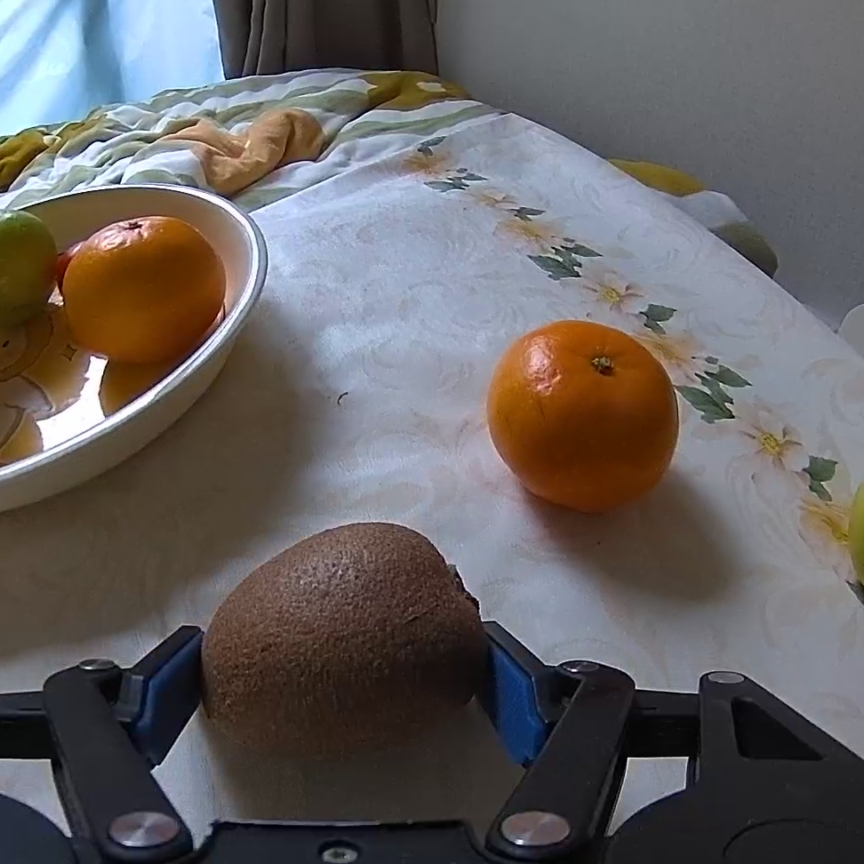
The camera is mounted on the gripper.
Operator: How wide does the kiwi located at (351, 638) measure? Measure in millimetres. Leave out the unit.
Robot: 55
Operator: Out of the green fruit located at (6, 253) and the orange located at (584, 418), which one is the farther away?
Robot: green fruit
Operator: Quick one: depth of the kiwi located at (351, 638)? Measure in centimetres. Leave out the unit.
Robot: 11.7
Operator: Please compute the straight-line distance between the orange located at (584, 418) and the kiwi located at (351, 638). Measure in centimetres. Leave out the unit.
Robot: 8.8
